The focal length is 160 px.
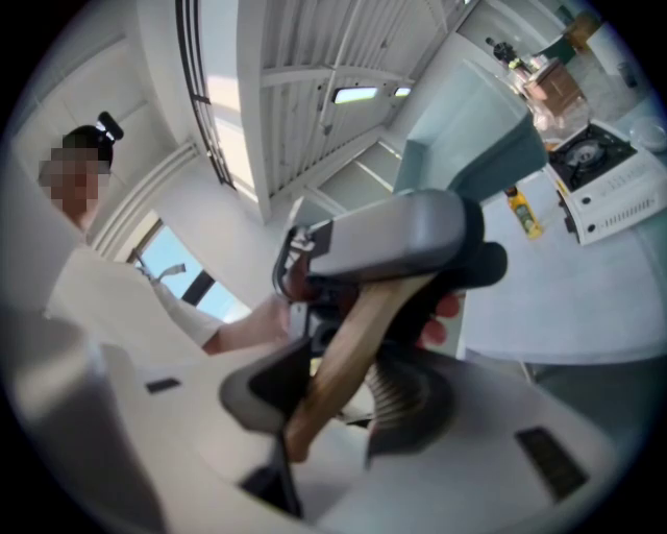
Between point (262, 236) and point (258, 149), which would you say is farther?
point (262, 236)

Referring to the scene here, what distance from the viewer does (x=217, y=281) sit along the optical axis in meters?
2.10

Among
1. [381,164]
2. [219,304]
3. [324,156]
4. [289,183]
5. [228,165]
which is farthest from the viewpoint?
[381,164]

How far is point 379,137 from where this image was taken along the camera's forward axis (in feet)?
14.01

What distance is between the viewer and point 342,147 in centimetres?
349.0

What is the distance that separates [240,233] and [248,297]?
108.5cm

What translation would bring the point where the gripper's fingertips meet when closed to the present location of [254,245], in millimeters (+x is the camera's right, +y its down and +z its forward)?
(-1370, -313, 2292)

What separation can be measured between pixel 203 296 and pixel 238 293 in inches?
32.10

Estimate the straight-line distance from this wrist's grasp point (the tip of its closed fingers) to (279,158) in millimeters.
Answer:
2618

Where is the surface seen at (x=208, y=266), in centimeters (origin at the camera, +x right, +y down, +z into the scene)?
(-207.3, 8.2, 209.6)

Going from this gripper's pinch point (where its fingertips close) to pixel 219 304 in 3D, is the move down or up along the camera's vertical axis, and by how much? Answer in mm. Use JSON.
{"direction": "down", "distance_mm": 686}

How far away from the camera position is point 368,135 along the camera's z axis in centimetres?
401.2

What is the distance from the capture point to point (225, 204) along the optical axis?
93.50 inches

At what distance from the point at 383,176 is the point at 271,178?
3.00m

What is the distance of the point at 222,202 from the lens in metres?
2.36

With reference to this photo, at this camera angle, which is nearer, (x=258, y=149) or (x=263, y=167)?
(x=258, y=149)

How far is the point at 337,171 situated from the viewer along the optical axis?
3.46 meters

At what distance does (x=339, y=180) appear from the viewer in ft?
11.19

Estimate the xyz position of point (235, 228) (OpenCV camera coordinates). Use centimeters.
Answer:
(-175.2, -55.0, 235.1)

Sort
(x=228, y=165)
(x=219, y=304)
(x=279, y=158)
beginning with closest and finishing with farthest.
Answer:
(x=228, y=165)
(x=279, y=158)
(x=219, y=304)

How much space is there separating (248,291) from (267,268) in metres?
0.46

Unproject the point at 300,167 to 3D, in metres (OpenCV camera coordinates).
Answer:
(-0.723, -1.797, 2.698)

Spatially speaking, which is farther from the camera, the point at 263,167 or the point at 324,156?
the point at 324,156

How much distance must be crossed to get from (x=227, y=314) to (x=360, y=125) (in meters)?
5.19

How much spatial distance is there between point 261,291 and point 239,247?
2.669ft

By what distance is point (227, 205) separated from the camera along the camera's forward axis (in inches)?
93.81

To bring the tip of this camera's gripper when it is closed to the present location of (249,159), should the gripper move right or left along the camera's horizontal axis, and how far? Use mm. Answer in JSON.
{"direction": "left", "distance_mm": 870}
